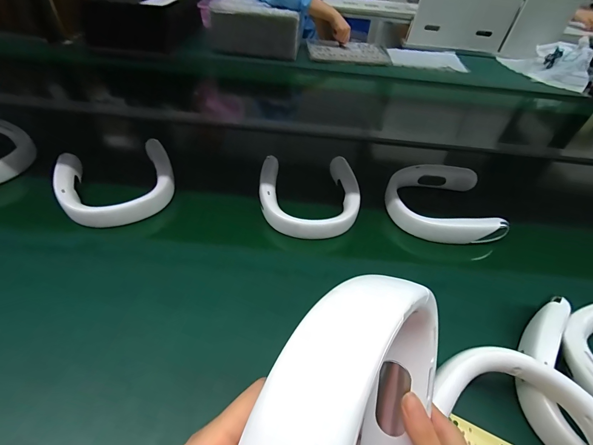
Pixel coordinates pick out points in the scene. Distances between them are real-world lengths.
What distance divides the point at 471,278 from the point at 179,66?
1374 mm

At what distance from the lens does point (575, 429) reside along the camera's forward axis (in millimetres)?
313

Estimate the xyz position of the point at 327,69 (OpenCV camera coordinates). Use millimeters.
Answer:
(123, -614, 1217)

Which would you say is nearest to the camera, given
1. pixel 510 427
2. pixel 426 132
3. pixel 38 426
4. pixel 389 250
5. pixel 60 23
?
pixel 38 426

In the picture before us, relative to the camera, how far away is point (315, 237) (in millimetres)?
549

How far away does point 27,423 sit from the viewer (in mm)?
322

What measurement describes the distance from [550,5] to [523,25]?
0.109 metres

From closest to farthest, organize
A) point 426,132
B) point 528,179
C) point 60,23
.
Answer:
point 60,23
point 528,179
point 426,132

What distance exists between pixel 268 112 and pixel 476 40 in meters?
1.031

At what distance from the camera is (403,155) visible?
1.703 m

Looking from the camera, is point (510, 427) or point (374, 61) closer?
point (510, 427)

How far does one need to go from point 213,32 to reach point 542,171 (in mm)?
1559

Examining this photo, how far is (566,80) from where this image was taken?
3.983 ft

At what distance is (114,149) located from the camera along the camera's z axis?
44.21 inches

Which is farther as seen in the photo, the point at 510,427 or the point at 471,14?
the point at 471,14

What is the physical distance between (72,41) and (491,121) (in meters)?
1.957

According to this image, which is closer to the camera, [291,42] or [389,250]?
[389,250]

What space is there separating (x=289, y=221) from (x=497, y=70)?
1278 mm

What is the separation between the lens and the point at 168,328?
16.83 inches

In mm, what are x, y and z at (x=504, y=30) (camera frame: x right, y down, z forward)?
(906, -836, 1326)

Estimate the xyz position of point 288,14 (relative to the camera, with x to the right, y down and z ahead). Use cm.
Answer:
(-3.0, -74.9, 109.6)

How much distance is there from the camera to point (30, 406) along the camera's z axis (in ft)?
1.085

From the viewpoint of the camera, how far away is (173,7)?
113.8 centimetres
